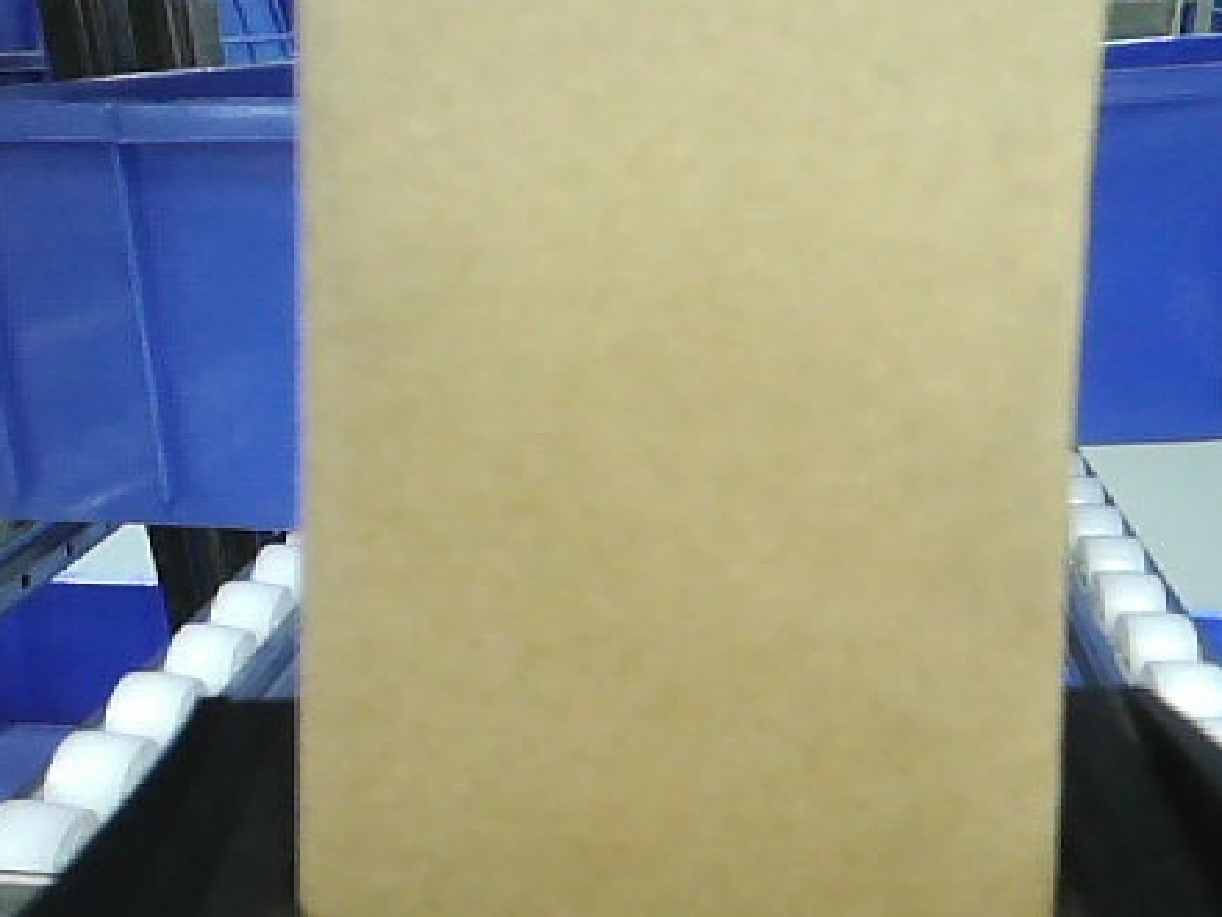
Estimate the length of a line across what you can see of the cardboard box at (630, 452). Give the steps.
Actual size ≈ 4.6 cm
Opposite edges: (304, 452), (1070, 452)
Apparent size = 1070 - 304 = 766 px
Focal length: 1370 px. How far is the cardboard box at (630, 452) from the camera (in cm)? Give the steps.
Distance from the camera = focal length · actual size / apparent size = 1370 · 4.6 / 766 = 8.2 cm
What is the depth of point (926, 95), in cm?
7.9
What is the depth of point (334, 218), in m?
0.08
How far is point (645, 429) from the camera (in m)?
0.08
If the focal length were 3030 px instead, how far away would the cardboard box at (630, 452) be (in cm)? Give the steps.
Distance from the camera = focal length · actual size / apparent size = 3030 · 4.6 / 766 = 18.2 cm
